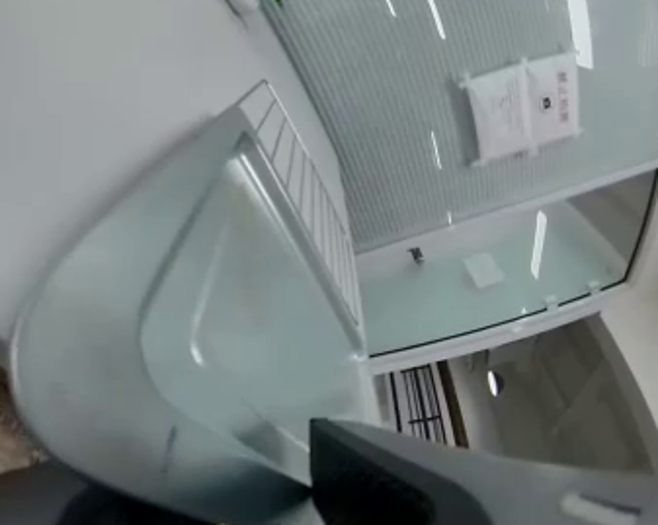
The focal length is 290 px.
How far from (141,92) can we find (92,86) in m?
0.034

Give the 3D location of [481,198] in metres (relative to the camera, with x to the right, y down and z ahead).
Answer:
(0.630, -0.266, 1.179)

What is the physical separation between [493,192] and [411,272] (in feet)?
3.950

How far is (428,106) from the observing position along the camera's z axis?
938mm

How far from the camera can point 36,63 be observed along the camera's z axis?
6.4cm

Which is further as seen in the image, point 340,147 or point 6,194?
point 340,147

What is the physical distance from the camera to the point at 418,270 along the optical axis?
2291 mm

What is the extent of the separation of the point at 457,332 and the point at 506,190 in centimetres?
103.7

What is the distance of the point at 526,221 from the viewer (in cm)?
206.3

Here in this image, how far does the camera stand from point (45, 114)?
0.067 metres

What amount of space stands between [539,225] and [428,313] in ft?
3.537

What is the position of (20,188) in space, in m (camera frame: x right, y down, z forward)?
(-0.088, -0.024, 0.056)

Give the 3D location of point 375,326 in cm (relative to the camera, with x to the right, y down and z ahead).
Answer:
(34.5, 46.1, 211.2)

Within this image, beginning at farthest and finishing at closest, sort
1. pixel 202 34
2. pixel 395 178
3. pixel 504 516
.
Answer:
pixel 395 178 → pixel 202 34 → pixel 504 516

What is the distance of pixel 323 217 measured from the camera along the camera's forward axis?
399 mm

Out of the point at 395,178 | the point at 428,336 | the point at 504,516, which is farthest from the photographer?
the point at 428,336

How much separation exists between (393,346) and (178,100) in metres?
2.006

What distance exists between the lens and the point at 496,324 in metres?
1.799

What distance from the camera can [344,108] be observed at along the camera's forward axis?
929 mm

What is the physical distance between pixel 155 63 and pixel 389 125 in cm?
96.2

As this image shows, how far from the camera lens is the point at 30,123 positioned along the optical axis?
61 mm

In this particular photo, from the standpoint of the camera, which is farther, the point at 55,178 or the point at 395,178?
the point at 395,178
